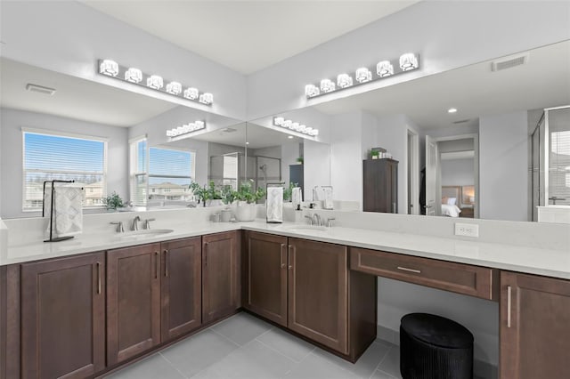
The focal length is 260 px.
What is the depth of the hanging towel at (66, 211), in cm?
175.8
